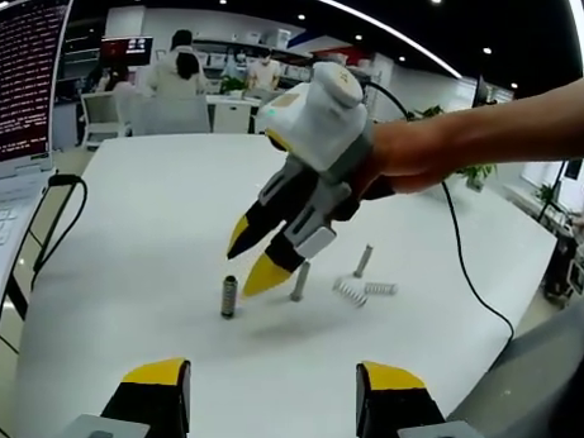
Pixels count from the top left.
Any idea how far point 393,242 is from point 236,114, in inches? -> 107.6 in
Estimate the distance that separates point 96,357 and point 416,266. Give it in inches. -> 20.4 in
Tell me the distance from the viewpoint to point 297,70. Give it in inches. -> 203.6 in
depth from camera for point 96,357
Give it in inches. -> 7.6 in
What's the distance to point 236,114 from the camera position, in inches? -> 111.1 in
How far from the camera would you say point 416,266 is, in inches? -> 18.4 in
